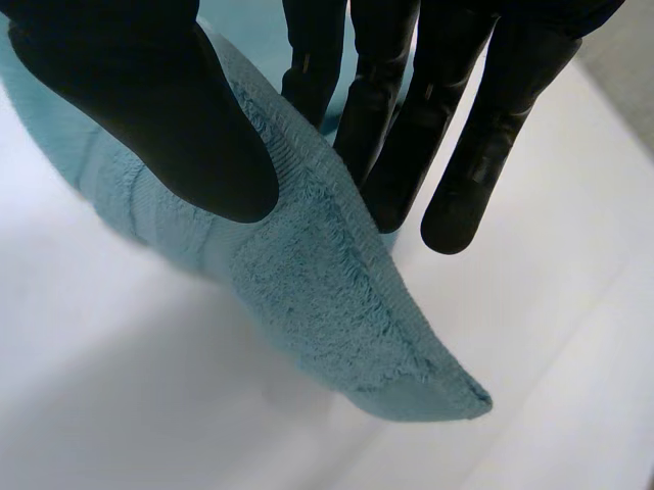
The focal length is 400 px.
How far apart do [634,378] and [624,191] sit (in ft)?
0.809

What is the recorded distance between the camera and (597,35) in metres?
0.567

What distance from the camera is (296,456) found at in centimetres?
21.6

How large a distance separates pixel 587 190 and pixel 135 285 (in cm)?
48.0

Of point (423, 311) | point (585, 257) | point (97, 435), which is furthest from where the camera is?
point (585, 257)

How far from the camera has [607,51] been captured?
0.564 meters

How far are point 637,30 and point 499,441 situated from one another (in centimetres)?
57.5

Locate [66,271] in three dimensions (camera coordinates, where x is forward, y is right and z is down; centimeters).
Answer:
(19.7, -12.7, 1.5)

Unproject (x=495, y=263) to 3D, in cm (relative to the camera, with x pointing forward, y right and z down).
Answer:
(34.1, 14.6, 1.9)

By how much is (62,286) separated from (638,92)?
0.714m

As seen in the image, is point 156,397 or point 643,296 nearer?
point 156,397

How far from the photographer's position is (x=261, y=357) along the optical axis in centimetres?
22.2

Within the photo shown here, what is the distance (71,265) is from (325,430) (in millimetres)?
161

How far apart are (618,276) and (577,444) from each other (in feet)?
0.654

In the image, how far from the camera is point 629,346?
1.268 ft

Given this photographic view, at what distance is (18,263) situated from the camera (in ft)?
0.625

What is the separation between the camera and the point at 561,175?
44.6 centimetres

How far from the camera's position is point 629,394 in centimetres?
36.2

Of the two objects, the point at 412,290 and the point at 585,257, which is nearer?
the point at 412,290

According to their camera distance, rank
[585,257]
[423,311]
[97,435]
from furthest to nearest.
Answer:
[585,257], [423,311], [97,435]

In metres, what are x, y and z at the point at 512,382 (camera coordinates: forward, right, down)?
(0.303, 0.143, 0.107)

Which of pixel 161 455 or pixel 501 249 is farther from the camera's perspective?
pixel 501 249

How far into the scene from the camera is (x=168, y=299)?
0.212m
